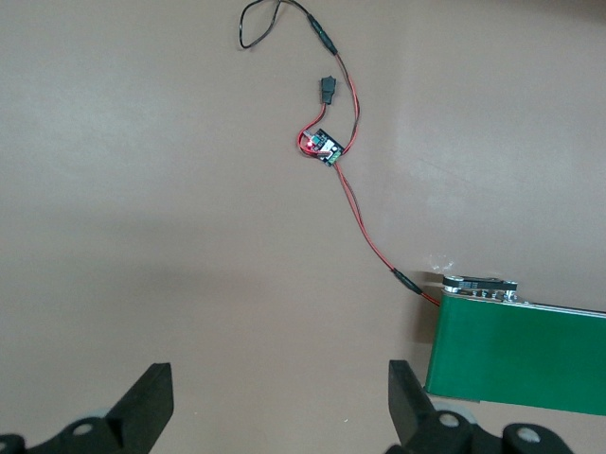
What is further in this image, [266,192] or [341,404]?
[341,404]

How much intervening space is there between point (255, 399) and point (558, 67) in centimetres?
70.3

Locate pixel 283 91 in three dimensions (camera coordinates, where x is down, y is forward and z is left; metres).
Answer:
(-0.209, 0.547, 0.033)

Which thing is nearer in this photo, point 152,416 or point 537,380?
point 152,416

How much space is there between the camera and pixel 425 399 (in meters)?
0.118

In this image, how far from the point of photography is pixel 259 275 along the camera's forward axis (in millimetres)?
581

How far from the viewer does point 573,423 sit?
61.5cm

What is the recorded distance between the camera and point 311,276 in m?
0.581

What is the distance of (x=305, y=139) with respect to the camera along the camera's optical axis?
550 mm

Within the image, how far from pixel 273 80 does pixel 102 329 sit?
47.7cm

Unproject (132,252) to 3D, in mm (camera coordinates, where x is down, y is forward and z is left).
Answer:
(33, 574, 273)

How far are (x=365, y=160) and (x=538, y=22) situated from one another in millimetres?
323

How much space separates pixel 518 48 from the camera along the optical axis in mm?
542

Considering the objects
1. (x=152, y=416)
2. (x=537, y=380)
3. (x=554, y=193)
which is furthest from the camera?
(x=554, y=193)

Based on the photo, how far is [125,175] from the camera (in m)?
0.560

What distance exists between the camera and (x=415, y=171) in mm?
563

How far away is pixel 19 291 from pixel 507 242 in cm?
78.0
